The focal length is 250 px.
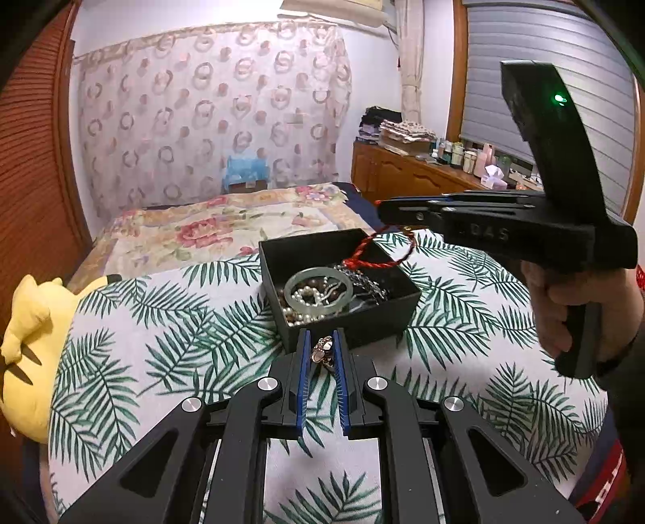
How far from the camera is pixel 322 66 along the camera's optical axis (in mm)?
1511

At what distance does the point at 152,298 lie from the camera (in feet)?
0.85

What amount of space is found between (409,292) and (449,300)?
0.10 meters

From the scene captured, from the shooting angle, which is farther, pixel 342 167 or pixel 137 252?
pixel 342 167

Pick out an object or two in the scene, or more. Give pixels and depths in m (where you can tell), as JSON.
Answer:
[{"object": "black box", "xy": [402, 300], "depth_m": 0.208}, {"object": "pale green bangle", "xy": [318, 286]}]

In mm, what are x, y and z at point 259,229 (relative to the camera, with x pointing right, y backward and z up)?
(-266, -1025, 194)

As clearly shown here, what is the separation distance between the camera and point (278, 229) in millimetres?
1027

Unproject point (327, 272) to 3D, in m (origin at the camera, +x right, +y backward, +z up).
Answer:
(0.006, -0.282, 0.003)

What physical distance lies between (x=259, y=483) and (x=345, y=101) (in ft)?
7.64

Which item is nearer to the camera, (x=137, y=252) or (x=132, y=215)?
(x=137, y=252)

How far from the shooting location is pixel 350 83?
167.1 centimetres

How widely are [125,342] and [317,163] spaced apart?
2093 mm

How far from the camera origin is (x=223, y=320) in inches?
9.71

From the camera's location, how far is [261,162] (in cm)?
184.0

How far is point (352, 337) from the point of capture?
21.5 cm

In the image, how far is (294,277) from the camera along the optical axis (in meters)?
0.27

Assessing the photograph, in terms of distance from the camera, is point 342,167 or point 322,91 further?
point 342,167

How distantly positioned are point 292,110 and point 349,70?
650 mm
